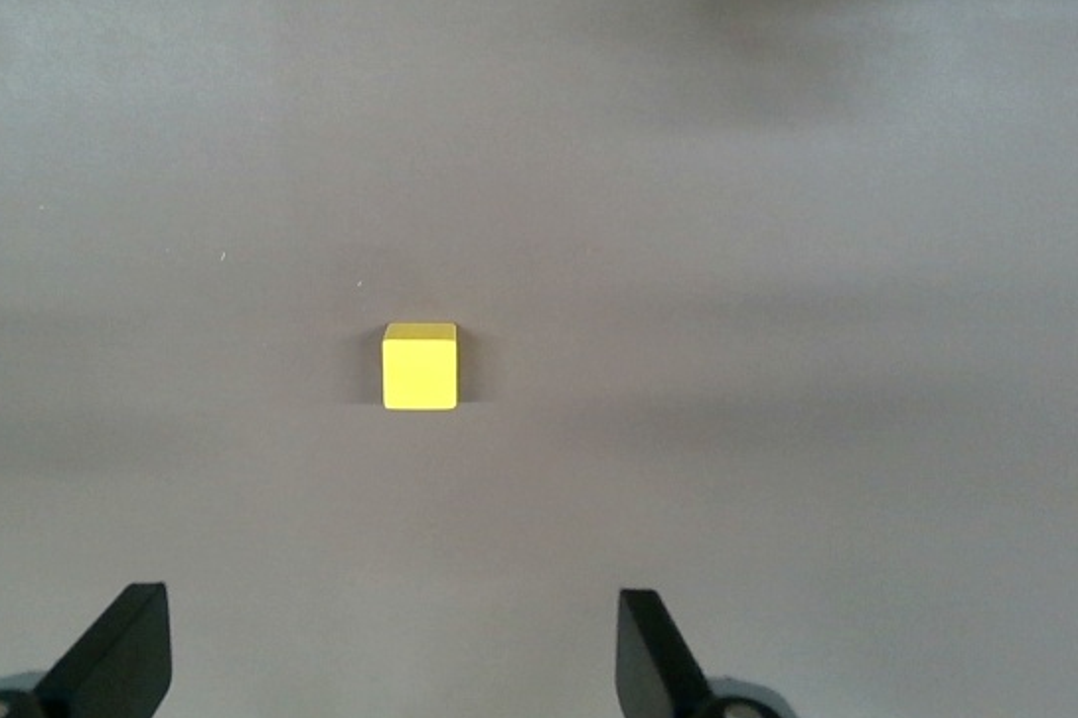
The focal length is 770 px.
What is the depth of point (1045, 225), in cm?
53.3
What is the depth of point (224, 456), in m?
0.583
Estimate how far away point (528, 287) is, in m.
0.548
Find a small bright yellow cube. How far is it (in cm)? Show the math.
Pixel: (417, 352)
Edges: (384, 366), (457, 366)
Apparent span = 457 − 384 = 73 px
Physical span ≈ 4.9 cm
Distance = focal length × physical span ÷ apparent span = 770 × 4.9 ÷ 73 = 51.7 cm
